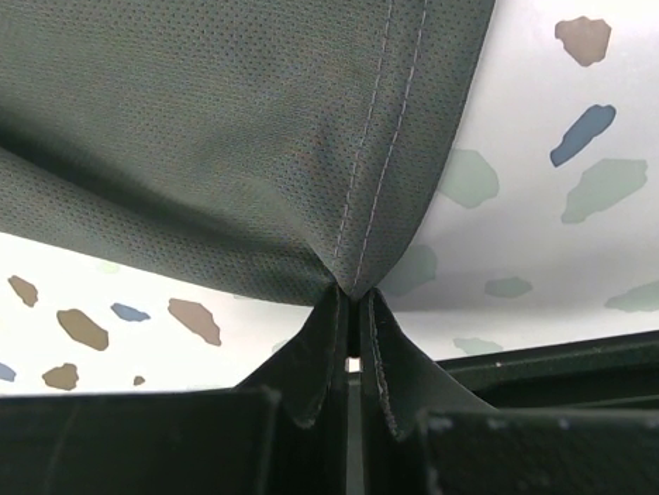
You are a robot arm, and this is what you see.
Point [537, 346] is at a depth of 5.9 in.
The straight-line distance between point [23, 420] and point [537, 346] is 5.5 in.
The z-distance from the camera to point [378, 154] is 4.7 in.
Point [271, 10] appears at a camera distance of 4.3 in.
The photo places point [187, 212] at a depth of 5.6 in.
Measured in 3D, the distance from point [187, 212] to point [271, 10] is 2.2 in.
Of point [154, 43] and point [23, 420], the camera is closer to point [23, 420].
